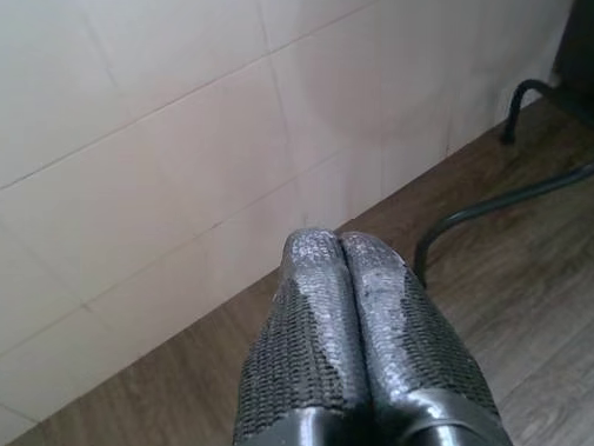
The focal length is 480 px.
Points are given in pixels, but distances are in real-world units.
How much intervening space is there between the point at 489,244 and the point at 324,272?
2.926 feet

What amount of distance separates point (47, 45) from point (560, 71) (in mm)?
1070

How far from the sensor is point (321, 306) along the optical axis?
2.62 inches

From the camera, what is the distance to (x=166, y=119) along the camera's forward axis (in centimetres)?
59.9

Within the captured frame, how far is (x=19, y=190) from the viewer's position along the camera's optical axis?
1.816 feet

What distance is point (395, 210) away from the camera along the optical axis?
98.2 cm

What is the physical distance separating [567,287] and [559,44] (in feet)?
1.82

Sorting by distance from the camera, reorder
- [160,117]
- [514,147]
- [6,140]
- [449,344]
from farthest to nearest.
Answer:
[514,147] → [160,117] → [6,140] → [449,344]

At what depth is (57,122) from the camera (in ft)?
1.73

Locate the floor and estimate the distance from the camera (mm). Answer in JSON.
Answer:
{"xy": [588, 307], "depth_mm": 786}

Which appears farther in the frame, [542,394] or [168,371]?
[168,371]

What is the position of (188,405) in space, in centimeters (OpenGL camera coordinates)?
(-17.5, -29.6, -80.0)

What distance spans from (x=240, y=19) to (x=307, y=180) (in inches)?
12.80

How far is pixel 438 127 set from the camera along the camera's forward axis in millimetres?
952

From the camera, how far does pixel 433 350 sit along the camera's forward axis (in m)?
0.06

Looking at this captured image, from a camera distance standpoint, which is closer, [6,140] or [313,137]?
[6,140]

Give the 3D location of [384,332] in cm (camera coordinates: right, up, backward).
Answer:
(1.1, -1.4, -6.3)

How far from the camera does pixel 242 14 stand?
56.5 centimetres
